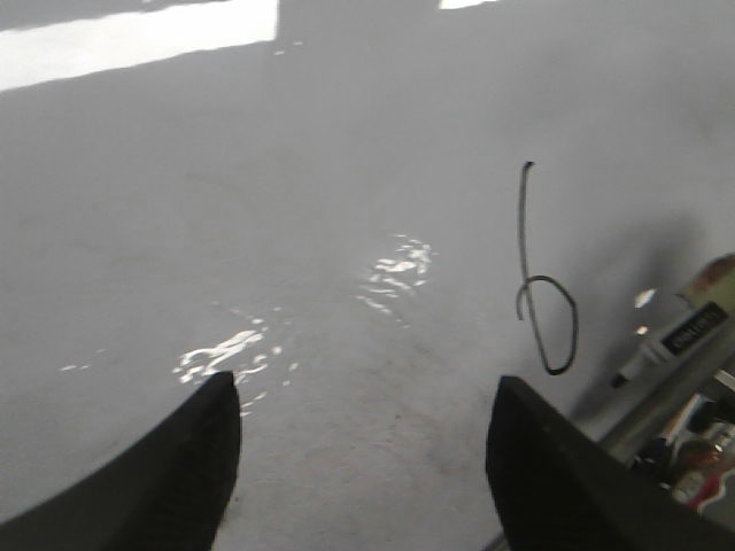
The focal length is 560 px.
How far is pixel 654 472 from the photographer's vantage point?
0.47 meters

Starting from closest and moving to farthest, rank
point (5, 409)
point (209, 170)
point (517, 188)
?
1. point (5, 409)
2. point (209, 170)
3. point (517, 188)

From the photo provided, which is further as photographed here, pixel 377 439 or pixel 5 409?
pixel 377 439

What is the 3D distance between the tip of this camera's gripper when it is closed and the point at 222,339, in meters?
0.11

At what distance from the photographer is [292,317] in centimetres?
22.6

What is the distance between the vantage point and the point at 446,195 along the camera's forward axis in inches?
10.82

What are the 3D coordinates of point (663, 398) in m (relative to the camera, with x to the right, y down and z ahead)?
(0.170, 0.084, 0.329)

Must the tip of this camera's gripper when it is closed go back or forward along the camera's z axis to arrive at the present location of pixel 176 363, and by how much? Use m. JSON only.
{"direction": "forward", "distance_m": 0.087}

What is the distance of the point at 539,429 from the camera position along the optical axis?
9.0 centimetres

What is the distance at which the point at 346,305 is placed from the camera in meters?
0.24

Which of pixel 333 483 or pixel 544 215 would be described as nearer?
pixel 333 483

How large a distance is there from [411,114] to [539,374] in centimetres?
14.3

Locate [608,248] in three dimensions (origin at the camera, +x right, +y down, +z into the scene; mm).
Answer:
(136, -2, 323)

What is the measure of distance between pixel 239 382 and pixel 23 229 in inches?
4.94

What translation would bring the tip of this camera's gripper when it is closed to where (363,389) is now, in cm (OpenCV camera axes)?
(-0.2, 2.4, 11.8)

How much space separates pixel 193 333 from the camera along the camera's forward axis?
20.8cm

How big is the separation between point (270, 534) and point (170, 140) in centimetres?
14.9

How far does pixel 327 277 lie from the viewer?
23.6cm

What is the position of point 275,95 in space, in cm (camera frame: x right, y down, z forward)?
(-3.9, -6.6, 23.9)

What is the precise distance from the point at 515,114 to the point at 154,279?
0.662 feet

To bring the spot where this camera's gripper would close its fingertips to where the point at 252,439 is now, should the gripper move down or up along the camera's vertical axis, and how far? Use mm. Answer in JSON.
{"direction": "down", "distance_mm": 36}

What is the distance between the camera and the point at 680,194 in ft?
1.20

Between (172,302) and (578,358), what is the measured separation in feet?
0.68

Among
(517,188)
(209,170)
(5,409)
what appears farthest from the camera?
(517,188)

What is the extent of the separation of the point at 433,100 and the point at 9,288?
196 mm

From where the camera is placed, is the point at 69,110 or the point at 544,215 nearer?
the point at 69,110

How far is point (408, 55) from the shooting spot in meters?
0.28
